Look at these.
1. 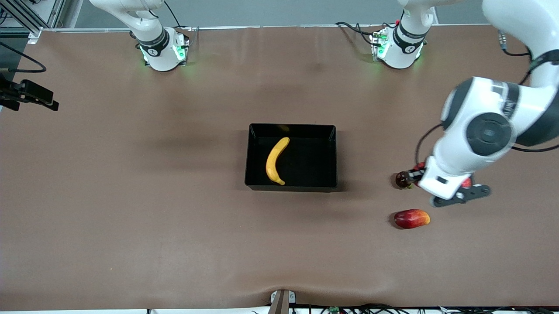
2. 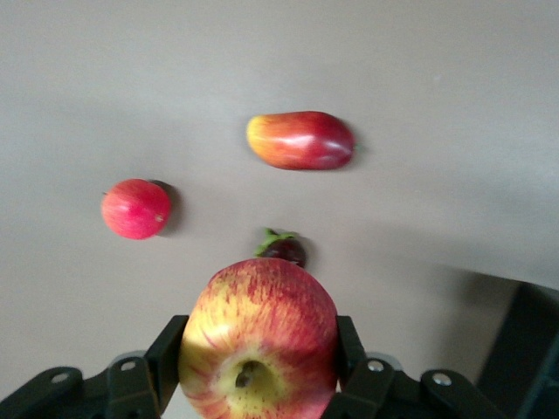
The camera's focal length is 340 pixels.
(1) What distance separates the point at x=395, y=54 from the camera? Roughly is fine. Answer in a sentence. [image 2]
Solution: The distance between the lens and the point at x=395, y=54 is 14 inches.
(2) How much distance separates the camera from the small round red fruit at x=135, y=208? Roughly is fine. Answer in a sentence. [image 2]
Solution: Seen from the camera, the small round red fruit at x=135, y=208 lies at a depth of 16 inches.
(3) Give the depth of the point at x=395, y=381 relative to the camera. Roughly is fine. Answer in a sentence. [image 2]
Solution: Relative to the camera, the point at x=395, y=381 sits at a depth of 4 inches.
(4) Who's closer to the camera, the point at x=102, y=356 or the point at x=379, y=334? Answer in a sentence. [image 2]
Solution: Checking the point at x=102, y=356 against the point at x=379, y=334, the one with less depth is the point at x=379, y=334.
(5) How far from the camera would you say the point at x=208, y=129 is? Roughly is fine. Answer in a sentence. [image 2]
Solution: The camera depth at the point at x=208, y=129 is 17 inches.
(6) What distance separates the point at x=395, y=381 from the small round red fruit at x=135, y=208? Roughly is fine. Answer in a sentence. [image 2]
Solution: Going straight from the point at x=395, y=381 to the small round red fruit at x=135, y=208 covers 15 inches.
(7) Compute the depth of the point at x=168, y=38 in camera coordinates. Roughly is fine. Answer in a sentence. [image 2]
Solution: The image puts the point at x=168, y=38 at a depth of 16 inches.
